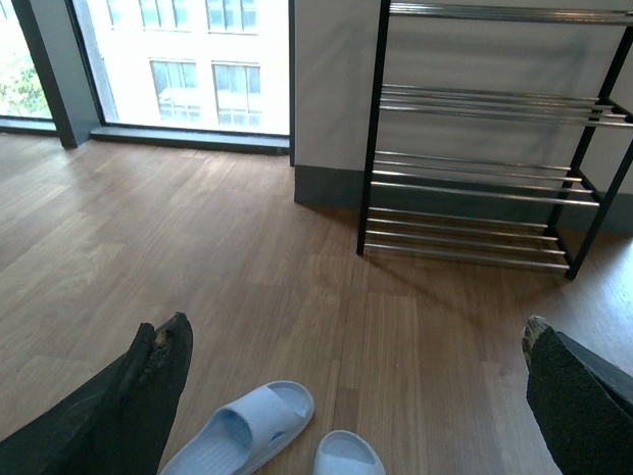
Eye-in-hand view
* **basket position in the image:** Not found.
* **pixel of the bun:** Bun not visible.
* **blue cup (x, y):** No blue cup visible.
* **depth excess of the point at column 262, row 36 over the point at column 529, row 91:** 67.7 cm.
